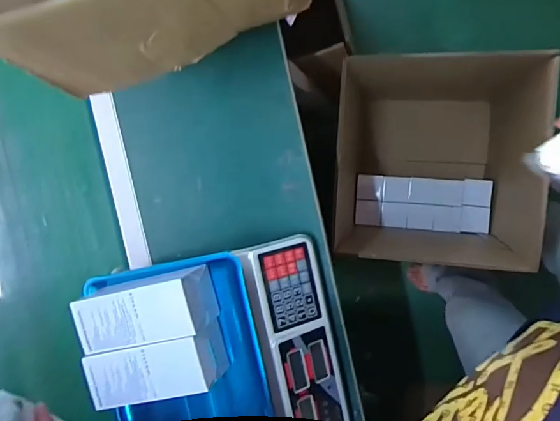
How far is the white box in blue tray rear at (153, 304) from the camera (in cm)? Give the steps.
Edge pixels: (76, 327), (215, 296)
Real span ≈ 18.5 cm
Span in pixels = √((215 - 76)² + (327 - 296)²) = 142 px
Focal length ≈ 420 px
Distance from the camera = focal length × real span / span in pixels = 420 × 18.5 / 142 = 54.7 cm
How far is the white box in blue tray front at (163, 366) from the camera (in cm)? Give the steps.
Edge pixels: (89, 389), (227, 354)
Real span ≈ 18.7 cm
Span in pixels = √((227 - 89)² + (389 - 354)²) = 142 px
Distance from the camera = focal length × real span / span in pixels = 420 × 18.7 / 142 = 55.3 cm
